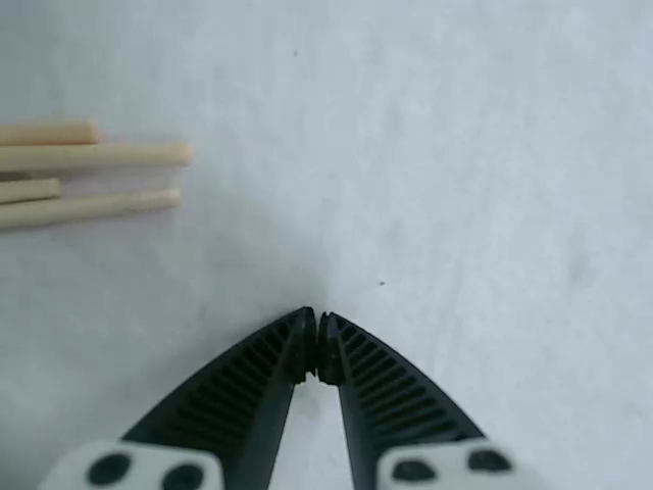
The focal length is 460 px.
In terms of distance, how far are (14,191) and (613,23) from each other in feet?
0.63

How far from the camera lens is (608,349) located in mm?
175

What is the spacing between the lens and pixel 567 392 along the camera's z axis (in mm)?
173

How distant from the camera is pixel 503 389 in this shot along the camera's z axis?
16.5 centimetres

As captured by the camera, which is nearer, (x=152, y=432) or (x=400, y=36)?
(x=152, y=432)

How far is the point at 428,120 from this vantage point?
14.8 cm

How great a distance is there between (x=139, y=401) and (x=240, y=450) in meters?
0.07

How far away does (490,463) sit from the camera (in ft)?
0.25

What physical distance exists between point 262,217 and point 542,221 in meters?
0.10

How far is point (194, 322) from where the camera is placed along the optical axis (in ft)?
0.45

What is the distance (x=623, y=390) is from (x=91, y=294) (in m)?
0.19

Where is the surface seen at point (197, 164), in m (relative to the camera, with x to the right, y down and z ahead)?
(-0.040, -0.023, 0.132)

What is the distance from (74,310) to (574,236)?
16.5cm

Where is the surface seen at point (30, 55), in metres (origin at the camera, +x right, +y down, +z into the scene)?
(-0.079, -0.049, 0.119)

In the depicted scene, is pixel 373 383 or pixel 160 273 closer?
pixel 373 383

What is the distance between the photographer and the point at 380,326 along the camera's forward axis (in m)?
0.15

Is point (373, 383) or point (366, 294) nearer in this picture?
point (373, 383)

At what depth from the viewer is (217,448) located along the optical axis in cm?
8.0

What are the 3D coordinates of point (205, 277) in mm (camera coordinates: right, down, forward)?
(-39, 9, 137)

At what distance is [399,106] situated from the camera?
0.14 m

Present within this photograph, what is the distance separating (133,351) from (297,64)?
0.317 ft
